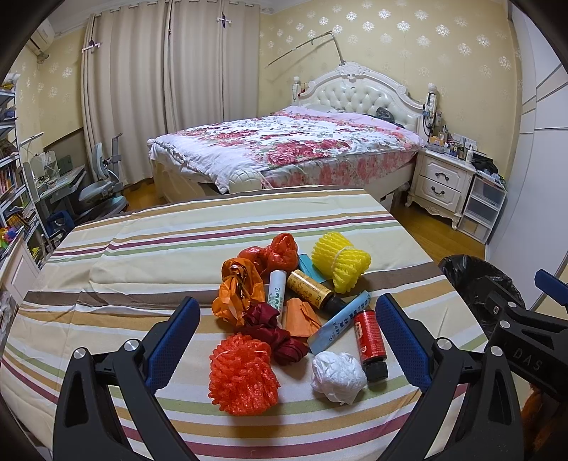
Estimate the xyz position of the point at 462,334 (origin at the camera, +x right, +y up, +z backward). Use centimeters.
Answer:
(20.3, -11.1, -17.0)

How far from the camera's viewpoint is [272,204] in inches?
16.19

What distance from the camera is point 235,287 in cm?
19.4

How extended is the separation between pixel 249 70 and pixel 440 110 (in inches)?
98.76

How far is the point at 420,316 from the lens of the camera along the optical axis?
0.661 feet

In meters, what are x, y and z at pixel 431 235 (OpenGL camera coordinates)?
(1.079, 0.017, -1.373)

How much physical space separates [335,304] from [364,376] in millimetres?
82

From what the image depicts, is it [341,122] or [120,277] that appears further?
[341,122]

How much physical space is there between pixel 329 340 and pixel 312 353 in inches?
0.81

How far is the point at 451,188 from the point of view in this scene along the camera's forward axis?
4.385 feet

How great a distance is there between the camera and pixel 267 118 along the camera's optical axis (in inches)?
78.50

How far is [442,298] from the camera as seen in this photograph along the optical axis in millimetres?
216

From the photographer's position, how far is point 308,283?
22.5cm

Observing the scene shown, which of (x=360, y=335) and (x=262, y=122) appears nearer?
(x=360, y=335)

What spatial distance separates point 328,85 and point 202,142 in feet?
6.488

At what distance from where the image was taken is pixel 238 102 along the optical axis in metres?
2.572

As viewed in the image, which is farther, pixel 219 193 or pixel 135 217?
pixel 219 193
